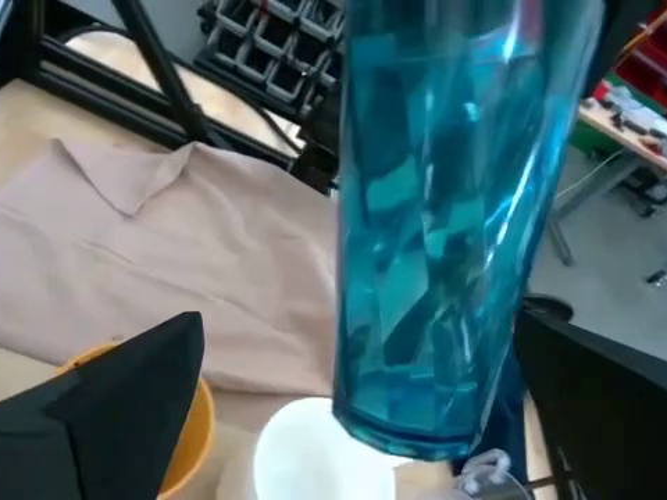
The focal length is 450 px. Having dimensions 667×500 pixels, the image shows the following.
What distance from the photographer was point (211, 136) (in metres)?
0.536

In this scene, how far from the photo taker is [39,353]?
1.015 feet

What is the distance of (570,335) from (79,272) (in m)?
0.398

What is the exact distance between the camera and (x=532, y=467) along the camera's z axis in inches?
19.73

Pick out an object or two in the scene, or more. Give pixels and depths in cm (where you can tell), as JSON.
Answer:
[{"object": "white mug", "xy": [327, 452], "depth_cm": 25.3}, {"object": "tumbler", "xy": [452, 209]}]

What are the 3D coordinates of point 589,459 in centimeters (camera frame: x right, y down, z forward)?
(4.7, 3.8, 8.3)

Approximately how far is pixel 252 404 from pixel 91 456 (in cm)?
34.0

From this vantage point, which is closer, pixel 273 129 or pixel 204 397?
pixel 204 397

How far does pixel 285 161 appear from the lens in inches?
23.27

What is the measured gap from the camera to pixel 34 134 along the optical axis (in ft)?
1.500

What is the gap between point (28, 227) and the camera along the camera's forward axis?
38.6 centimetres

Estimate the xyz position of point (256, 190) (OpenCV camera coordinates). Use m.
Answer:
(-0.093, -0.071, 0.538)

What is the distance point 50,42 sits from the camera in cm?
51.3

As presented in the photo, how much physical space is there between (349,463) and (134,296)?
0.813ft

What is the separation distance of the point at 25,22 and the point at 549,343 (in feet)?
1.881

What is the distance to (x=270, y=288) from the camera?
47.0cm

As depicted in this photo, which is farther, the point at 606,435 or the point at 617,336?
the point at 617,336

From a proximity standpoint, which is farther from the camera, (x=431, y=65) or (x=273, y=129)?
(x=273, y=129)
